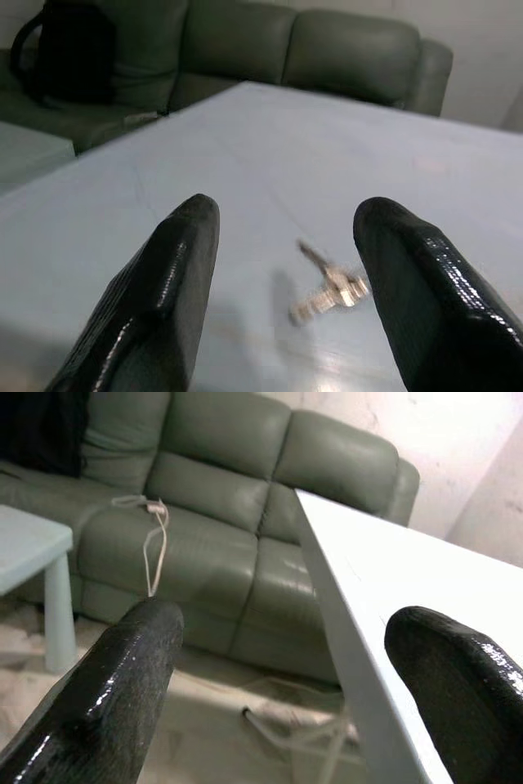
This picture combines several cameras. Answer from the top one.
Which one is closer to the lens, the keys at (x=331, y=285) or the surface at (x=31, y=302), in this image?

The surface at (x=31, y=302).

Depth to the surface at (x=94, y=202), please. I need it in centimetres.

That's 26.1 cm.

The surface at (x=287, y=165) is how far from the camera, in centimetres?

38.7 cm.

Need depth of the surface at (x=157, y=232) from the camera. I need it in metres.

0.074 m from the camera.

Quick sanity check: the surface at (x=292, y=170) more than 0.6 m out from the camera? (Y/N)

N.

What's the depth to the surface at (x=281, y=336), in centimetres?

17.7 cm.

